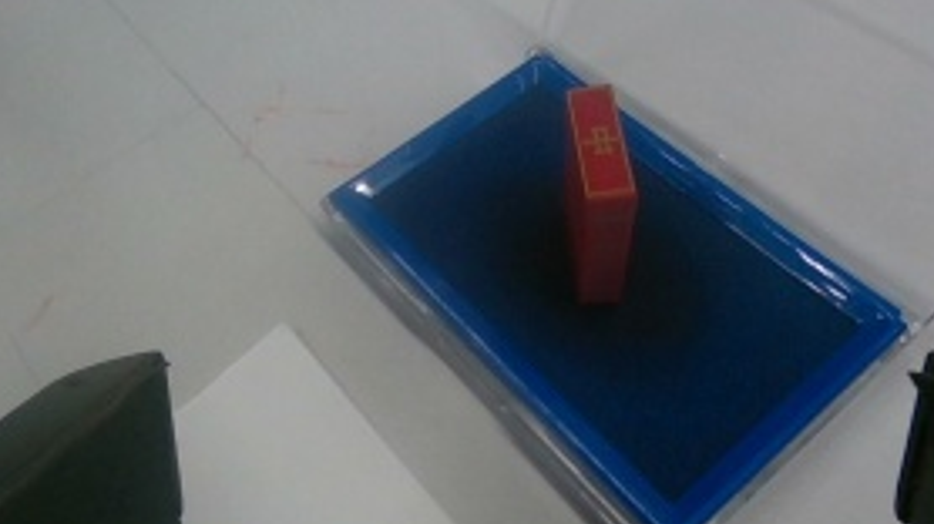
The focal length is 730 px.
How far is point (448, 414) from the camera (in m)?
0.19
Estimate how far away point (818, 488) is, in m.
0.17
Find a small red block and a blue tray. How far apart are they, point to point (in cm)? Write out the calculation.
Small red block: at (603, 193), depth: about 15.0 cm
Blue tray: at (670, 384), depth: about 17.4 cm
Offset across the image: about 4.6 cm
Depth offset = 17.4 - 15.0 = 2.4 cm
Total distance = sqrt(offset across the image^2 + depth offset^2) = sqrt(4.6^2 + 2.4^2) = 5.2 cm
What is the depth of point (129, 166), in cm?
24.5
